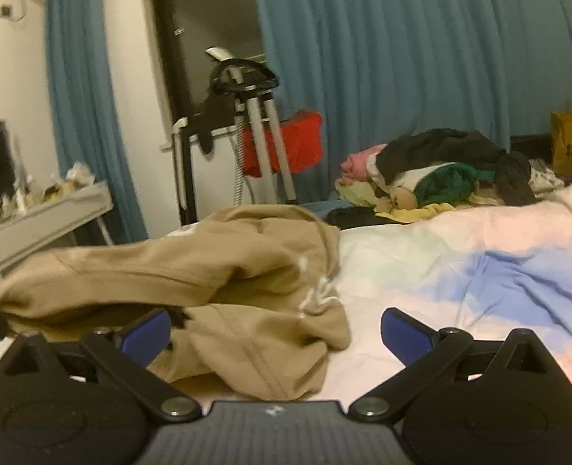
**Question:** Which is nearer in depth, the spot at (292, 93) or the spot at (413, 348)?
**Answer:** the spot at (413, 348)

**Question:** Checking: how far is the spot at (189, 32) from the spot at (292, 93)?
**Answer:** roughly 0.75m

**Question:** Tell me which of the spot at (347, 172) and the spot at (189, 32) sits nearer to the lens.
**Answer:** the spot at (347, 172)

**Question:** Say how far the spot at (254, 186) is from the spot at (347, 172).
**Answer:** roughly 0.37m

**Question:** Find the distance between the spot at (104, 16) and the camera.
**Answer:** roughly 1.36m

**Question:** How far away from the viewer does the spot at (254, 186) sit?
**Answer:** roughly 1.31m

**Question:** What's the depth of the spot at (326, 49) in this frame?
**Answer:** roughly 1.28m

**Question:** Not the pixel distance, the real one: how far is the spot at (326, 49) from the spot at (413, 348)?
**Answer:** roughly 1.45m

